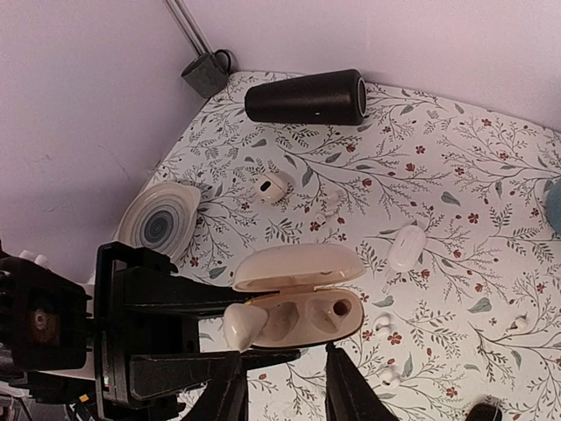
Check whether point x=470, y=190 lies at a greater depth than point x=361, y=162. nope
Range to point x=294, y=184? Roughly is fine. about 49 cm
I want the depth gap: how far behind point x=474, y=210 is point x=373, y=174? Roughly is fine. about 8 cm
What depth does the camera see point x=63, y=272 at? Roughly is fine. about 54 cm
